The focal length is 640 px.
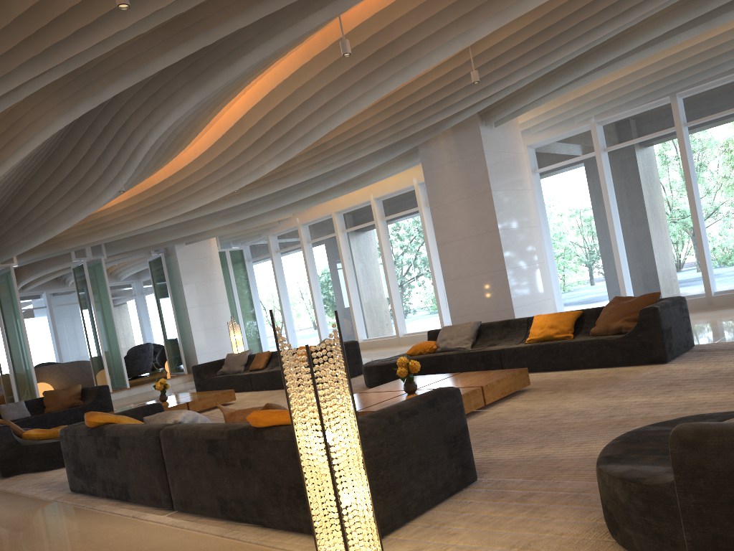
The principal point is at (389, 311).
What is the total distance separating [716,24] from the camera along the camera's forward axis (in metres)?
7.29

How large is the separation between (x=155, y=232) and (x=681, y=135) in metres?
11.4

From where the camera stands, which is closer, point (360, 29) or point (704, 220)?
point (360, 29)

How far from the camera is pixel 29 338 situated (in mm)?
20666

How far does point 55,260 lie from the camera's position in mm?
16257

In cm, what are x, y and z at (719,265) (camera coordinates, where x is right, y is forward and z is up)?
(537, 1033, 77)

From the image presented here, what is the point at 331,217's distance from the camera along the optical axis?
53.2 feet

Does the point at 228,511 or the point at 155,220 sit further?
the point at 155,220

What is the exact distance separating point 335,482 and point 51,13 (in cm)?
439

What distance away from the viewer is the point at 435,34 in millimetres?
6506

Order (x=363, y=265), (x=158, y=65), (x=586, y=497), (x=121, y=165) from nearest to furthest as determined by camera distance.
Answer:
(x=586, y=497)
(x=158, y=65)
(x=121, y=165)
(x=363, y=265)

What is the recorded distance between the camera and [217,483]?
381 centimetres

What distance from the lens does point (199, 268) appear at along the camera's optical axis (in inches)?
663

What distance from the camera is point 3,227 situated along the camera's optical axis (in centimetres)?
1243

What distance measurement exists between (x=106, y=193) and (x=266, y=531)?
320 inches

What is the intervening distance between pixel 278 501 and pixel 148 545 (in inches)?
37.1

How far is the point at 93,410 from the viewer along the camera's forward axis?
436 inches

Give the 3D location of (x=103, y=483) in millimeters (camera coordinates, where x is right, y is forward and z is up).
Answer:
(-2227, 4960, -1333)

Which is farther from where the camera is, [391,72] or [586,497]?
[391,72]

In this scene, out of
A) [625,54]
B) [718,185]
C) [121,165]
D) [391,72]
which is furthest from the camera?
[718,185]

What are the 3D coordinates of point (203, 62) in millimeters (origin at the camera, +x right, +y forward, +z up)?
(-1786, 6135, 2406)

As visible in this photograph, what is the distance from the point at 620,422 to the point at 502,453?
0.90 meters

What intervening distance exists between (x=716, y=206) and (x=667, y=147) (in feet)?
4.16
